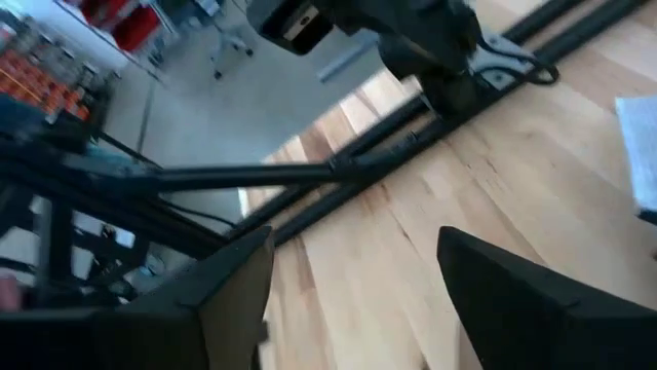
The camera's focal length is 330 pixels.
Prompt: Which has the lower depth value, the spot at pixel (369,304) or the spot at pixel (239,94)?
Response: the spot at pixel (369,304)

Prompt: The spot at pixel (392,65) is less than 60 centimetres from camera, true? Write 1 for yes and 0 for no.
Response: 1

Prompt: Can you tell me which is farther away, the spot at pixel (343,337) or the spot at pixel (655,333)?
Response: the spot at pixel (343,337)

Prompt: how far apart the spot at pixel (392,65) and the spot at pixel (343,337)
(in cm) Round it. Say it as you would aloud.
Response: twenty-eight centimetres

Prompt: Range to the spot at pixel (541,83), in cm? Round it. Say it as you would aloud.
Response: thirty-six centimetres

